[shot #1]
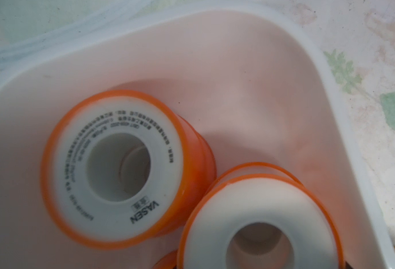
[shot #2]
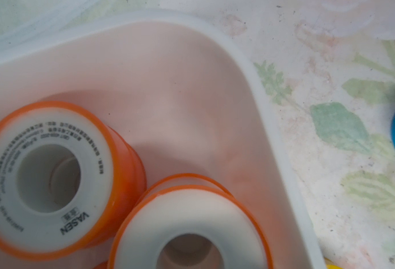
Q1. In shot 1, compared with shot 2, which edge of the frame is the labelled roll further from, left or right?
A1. left

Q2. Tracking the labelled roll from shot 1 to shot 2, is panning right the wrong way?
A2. yes

